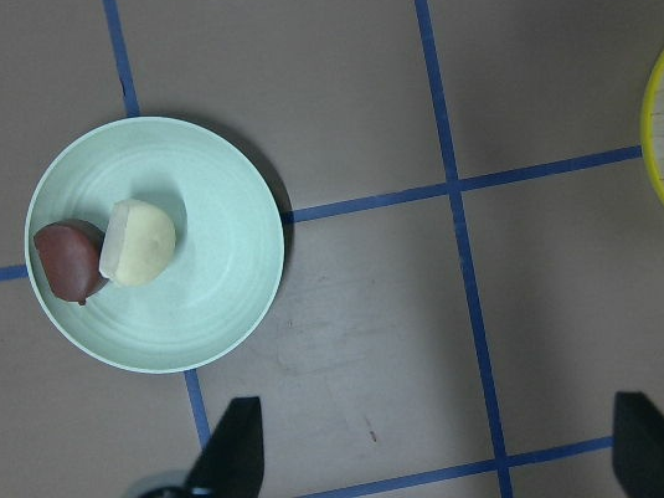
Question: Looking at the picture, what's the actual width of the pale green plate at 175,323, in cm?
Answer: approx. 20.1 centimetres

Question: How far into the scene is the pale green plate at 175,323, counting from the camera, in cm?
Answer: approx. 47.4 centimetres

